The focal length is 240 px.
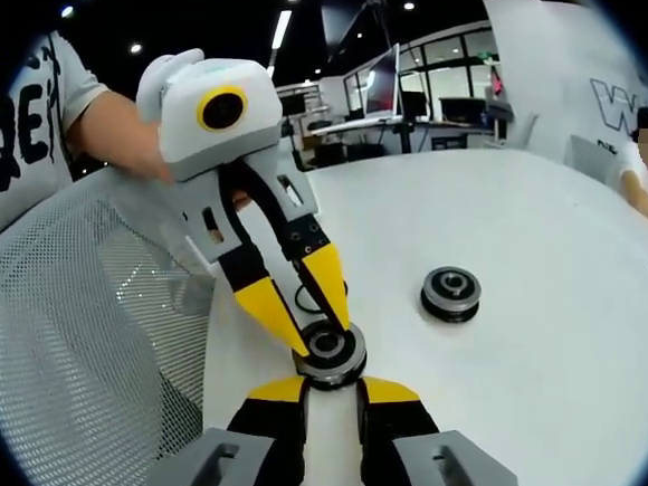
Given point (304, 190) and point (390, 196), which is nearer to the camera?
point (304, 190)

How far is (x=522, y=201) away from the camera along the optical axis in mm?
277

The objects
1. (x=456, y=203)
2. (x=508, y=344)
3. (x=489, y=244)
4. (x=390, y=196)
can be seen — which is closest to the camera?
(x=508, y=344)

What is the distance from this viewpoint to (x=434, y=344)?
12.5 cm

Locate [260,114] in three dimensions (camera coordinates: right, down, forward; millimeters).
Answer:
(-36, -73, 116)

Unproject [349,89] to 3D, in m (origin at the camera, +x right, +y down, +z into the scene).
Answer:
(0.460, -3.039, 3.955)

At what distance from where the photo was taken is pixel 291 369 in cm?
13.0

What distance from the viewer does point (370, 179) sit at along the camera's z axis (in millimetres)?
435

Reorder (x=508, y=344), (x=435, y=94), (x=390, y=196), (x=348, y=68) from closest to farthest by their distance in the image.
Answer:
(x=508, y=344) → (x=390, y=196) → (x=435, y=94) → (x=348, y=68)

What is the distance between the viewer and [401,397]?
0.253 ft

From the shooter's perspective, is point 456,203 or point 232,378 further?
point 456,203

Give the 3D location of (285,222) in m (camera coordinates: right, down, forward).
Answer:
(-0.022, -0.011, 0.132)

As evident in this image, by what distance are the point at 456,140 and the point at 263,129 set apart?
203.7 cm

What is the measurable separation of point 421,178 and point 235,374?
0.423 m

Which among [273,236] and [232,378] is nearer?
[232,378]

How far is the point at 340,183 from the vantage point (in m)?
0.434

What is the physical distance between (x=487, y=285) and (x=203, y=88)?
231mm

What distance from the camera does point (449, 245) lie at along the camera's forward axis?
0.211 meters

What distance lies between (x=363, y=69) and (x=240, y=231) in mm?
4804

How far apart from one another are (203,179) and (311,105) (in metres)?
4.450

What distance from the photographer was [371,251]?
0.224m

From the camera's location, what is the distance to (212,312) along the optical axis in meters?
0.186

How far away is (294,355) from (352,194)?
0.959 feet
